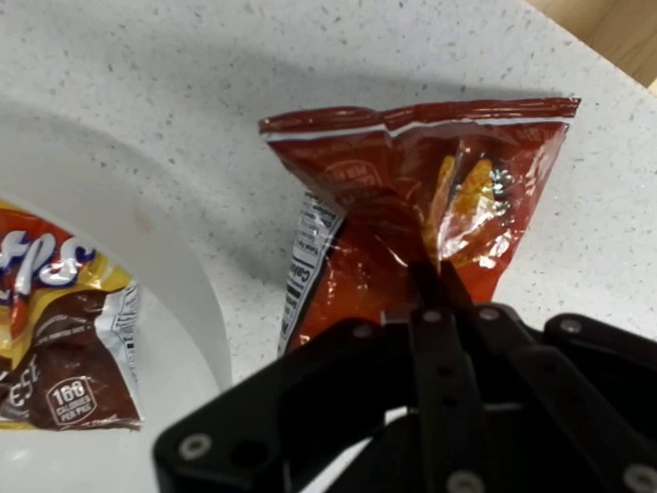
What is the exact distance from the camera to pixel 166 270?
0.164 m

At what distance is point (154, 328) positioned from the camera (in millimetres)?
271

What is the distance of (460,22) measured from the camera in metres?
0.189

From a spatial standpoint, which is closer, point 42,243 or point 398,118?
point 398,118

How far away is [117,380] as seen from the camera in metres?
0.240

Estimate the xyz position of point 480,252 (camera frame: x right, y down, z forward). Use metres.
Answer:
(0.052, 0.002, 0.171)

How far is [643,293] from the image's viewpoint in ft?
0.866

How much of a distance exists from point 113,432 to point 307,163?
17.0 centimetres

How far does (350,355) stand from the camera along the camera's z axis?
11.1 centimetres

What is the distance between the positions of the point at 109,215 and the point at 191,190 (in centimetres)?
7.3

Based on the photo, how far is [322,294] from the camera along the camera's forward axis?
0.174m

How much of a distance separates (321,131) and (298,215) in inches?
3.14

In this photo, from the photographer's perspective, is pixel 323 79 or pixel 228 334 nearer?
pixel 323 79

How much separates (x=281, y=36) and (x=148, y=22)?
5.0 centimetres

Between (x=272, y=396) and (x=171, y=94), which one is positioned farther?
(x=171, y=94)

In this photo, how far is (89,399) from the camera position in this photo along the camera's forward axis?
0.233 metres

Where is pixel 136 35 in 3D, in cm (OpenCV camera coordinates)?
(-7.3, -8.0, 19.1)

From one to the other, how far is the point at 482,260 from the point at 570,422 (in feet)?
0.313

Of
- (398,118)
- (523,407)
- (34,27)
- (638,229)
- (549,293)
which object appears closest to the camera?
(523,407)

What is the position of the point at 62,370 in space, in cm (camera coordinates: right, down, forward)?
(-12.1, 5.6, 23.1)

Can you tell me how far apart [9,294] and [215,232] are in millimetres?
86

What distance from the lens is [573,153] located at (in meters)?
0.219

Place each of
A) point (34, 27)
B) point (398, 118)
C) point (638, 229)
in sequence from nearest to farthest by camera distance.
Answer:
point (398, 118) < point (34, 27) < point (638, 229)
